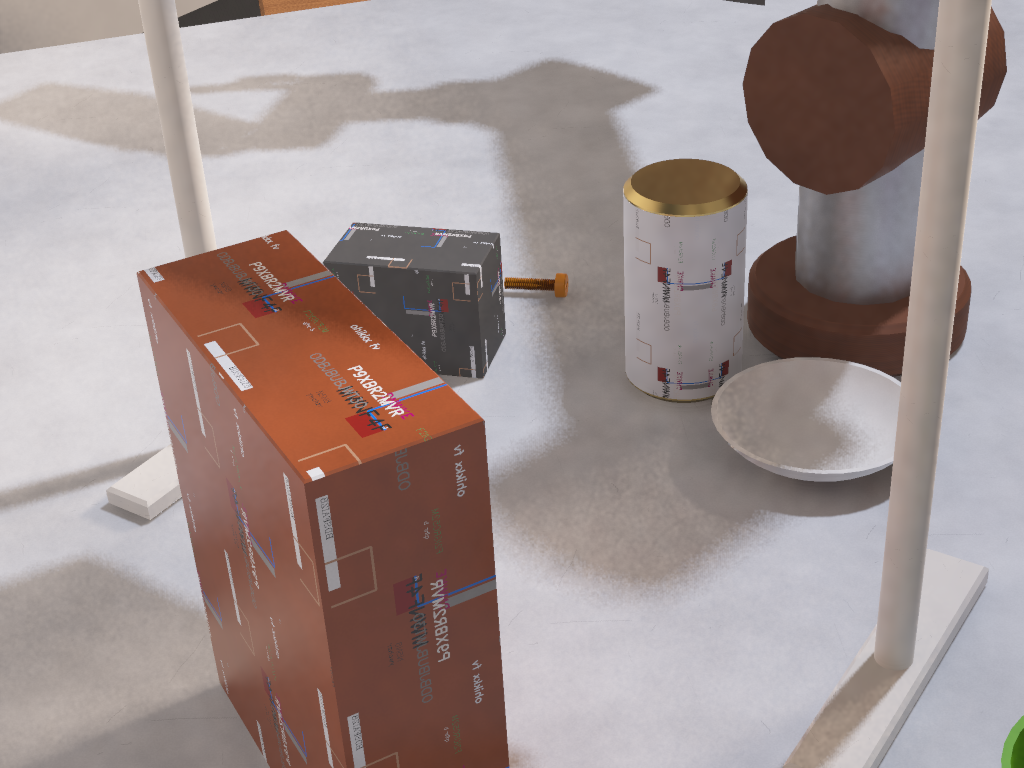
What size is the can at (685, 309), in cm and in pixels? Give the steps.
Physical span: about 13.3 cm
Opposite edges: (685, 159), (685, 402)
Apparent span = 402 - 159 = 243 px
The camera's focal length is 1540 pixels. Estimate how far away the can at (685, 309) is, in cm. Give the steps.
Distance from the camera = focal length * physical span / apparent span = 1540 * 13.3 / 243 = 84.3 cm
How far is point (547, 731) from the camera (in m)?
0.652
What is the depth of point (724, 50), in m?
1.323
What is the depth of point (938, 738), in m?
0.637
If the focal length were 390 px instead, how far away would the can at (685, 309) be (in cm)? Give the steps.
Distance from the camera = focal length * physical span / apparent span = 390 * 13.3 / 243 = 21.3 cm
